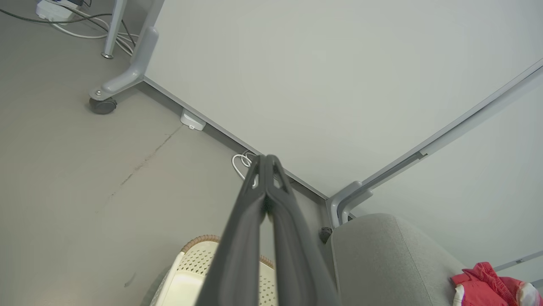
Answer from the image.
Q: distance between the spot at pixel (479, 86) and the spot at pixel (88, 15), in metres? roughly 1.471 metres
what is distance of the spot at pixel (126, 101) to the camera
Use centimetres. 67.4 centimetres.
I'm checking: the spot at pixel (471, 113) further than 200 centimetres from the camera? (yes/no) no
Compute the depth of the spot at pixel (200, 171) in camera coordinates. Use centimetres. It's roughly 68.7 centimetres from the lens.
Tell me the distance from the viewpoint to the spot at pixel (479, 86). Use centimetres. Roughly 62.2 centimetres from the viewpoint.
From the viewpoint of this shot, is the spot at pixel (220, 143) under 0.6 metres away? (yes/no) no
